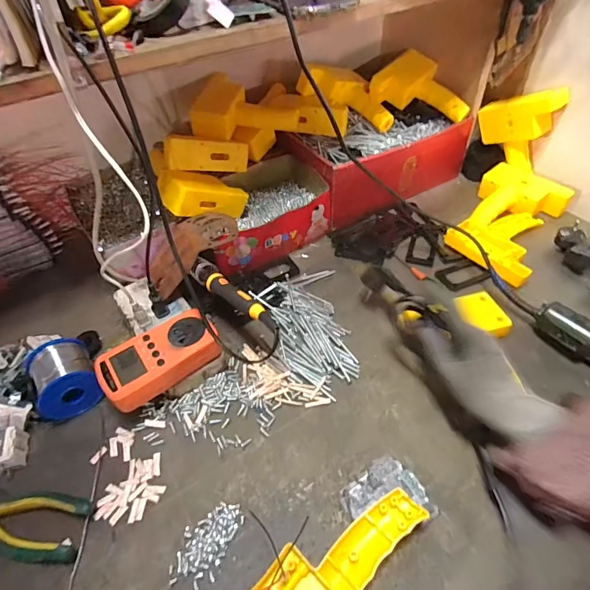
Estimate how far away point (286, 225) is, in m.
0.590
